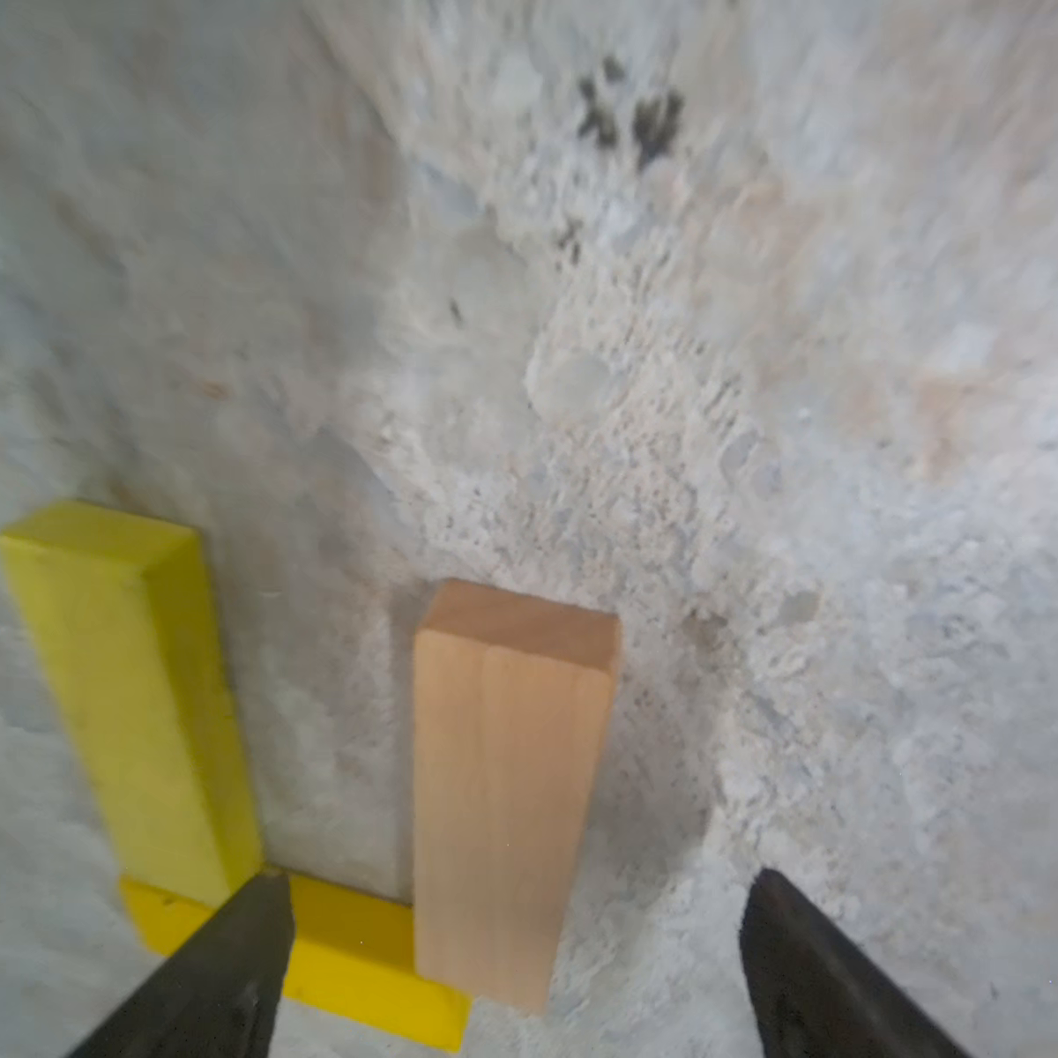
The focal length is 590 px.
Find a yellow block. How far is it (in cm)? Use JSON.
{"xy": [104, 570], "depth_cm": 9.0}
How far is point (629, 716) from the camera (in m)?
0.10
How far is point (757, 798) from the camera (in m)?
0.10
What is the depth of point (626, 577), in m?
0.08
